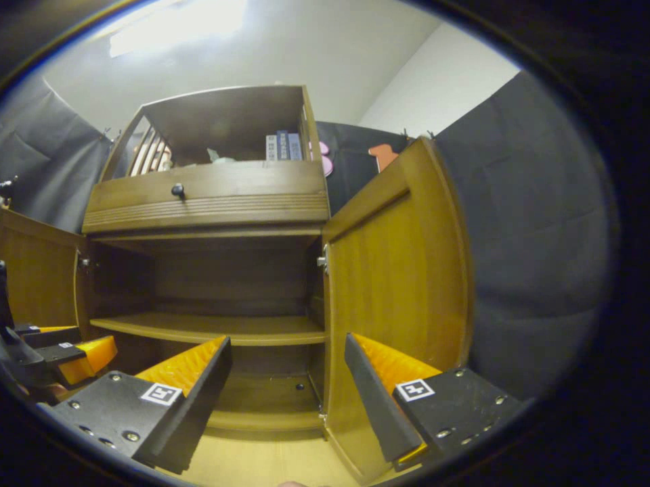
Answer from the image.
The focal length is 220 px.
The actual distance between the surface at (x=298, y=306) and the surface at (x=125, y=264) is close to 23 in.
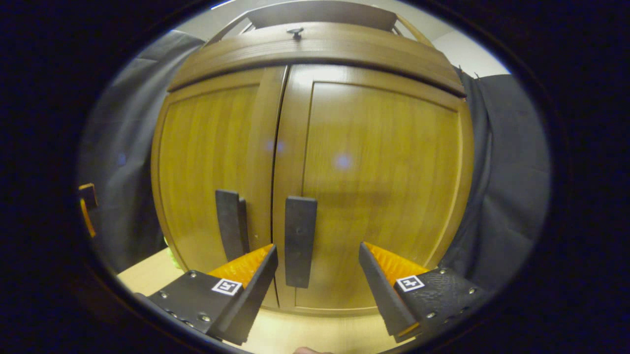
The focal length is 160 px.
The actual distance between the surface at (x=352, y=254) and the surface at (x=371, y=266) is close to 3 in.
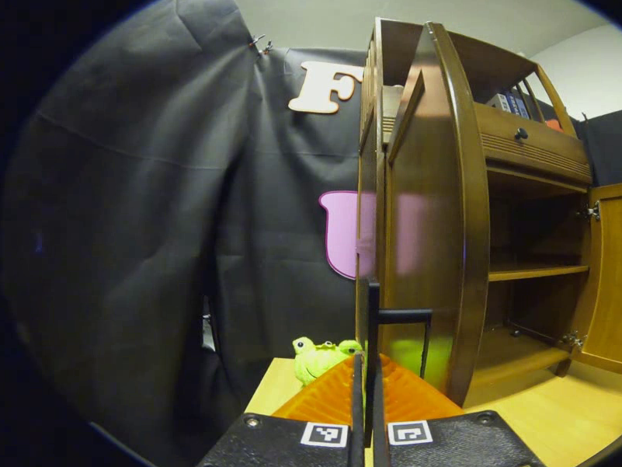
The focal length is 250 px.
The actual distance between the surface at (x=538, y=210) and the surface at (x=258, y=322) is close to 35 in.
